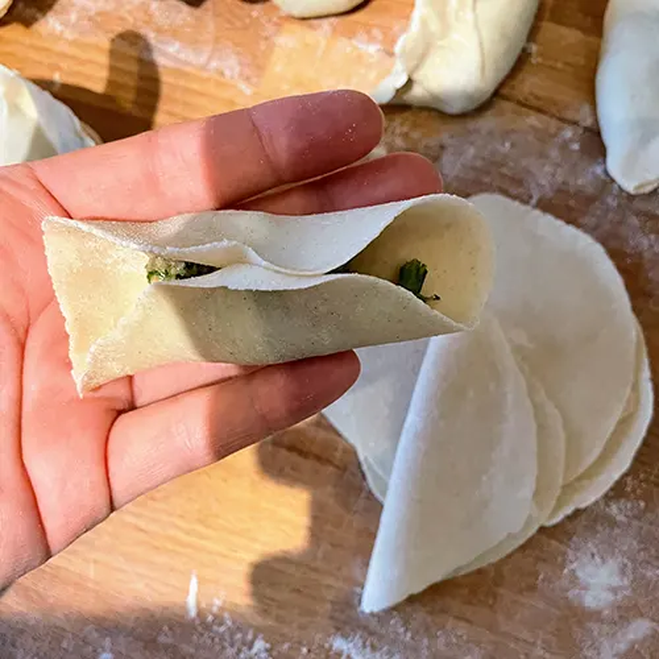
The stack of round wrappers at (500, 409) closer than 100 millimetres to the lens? No.
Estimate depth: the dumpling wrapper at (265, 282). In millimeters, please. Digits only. 242
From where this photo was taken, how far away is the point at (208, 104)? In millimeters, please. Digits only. 334
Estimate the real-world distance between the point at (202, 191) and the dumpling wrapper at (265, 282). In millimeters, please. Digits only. 52
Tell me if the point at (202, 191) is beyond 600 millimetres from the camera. No.
